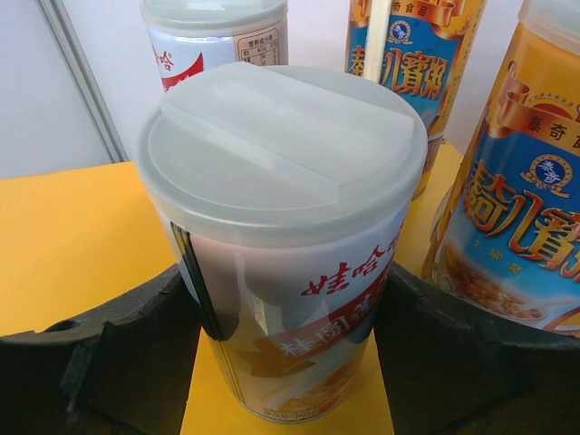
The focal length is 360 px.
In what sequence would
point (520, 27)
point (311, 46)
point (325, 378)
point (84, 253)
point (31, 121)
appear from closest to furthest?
point (520, 27), point (325, 378), point (84, 253), point (311, 46), point (31, 121)

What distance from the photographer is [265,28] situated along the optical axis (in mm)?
150

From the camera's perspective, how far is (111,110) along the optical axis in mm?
745

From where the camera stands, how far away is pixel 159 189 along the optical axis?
0.224ft

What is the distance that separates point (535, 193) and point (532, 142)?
0.046ft

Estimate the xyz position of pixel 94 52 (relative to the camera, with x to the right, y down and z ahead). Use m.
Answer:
(-0.366, -0.305, 0.646)

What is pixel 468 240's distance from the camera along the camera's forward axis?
0.399 feet

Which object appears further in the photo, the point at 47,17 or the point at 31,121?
the point at 31,121

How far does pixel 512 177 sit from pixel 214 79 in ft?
0.283

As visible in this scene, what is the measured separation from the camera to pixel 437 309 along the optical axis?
86 mm

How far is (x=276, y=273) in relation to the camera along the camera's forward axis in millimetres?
69

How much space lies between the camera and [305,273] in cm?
6.9

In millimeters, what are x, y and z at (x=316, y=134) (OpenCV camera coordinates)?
(5, -18, 75)

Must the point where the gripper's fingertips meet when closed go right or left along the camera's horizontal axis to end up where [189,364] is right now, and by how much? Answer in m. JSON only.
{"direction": "left", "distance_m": 0.033}

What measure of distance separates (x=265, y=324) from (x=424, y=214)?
17.4 cm

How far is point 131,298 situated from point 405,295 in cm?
7.6

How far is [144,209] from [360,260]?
0.198 metres

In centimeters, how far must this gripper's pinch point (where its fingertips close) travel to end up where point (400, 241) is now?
9.3

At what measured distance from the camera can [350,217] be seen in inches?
2.49

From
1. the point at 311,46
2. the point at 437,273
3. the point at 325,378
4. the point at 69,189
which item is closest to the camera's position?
the point at 325,378

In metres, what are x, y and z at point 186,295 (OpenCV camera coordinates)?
(-0.034, 0.025, 0.113)

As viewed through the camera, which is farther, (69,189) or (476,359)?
(69,189)

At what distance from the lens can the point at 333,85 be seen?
0.095 m

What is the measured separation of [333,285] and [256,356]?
0.039 m

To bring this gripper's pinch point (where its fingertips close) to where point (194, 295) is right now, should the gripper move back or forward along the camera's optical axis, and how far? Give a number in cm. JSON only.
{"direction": "back", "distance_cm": 5.5}

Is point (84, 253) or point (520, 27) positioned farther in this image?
point (84, 253)

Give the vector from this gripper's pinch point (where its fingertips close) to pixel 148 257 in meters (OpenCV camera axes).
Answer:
(-0.083, 0.007, 0.057)
